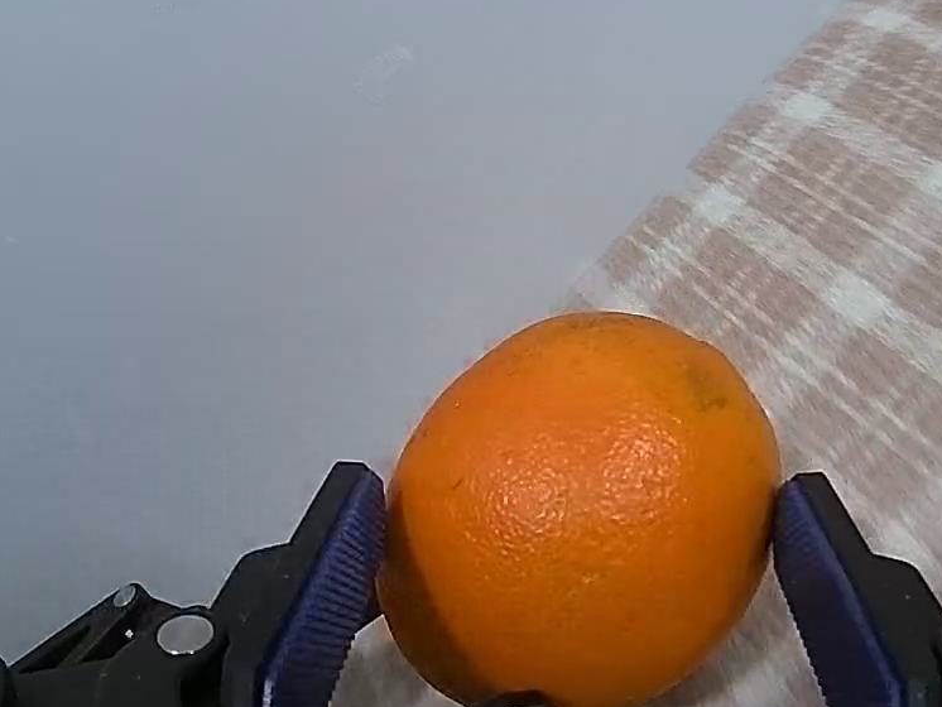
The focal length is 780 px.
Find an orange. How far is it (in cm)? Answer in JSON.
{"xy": [581, 500], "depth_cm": 10.1}
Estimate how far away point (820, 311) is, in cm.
17.5
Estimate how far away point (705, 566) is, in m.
0.102
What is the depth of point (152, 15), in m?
0.141
